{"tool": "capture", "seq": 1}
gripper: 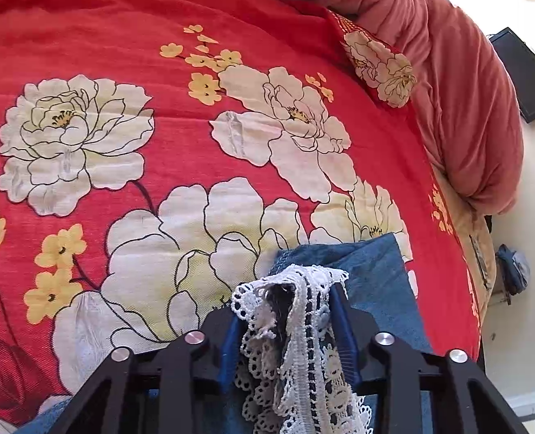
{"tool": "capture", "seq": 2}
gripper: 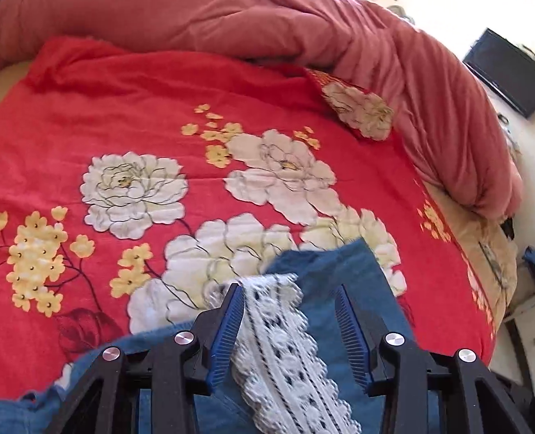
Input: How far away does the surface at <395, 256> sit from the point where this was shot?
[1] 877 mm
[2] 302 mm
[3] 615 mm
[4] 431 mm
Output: [2]
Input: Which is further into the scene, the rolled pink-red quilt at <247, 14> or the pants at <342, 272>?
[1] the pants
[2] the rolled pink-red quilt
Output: [2]
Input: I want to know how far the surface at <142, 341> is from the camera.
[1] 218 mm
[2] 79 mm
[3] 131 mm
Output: [3]
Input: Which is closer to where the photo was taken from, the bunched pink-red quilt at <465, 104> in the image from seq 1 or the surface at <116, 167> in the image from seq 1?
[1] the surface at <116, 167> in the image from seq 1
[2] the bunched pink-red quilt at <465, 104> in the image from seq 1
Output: [1]
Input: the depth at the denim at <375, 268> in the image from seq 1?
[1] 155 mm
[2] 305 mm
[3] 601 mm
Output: [1]
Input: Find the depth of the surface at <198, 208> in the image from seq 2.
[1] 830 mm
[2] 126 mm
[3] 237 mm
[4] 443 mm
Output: [3]
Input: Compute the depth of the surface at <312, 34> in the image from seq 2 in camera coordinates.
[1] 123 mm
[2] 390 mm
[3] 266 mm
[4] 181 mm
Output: [2]
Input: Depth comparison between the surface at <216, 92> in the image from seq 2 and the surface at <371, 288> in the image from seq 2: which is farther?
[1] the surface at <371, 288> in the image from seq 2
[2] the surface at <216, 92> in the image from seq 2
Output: [2]
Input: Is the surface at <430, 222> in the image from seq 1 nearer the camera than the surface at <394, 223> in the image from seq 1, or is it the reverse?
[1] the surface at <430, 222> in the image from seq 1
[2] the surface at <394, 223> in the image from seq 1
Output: [2]
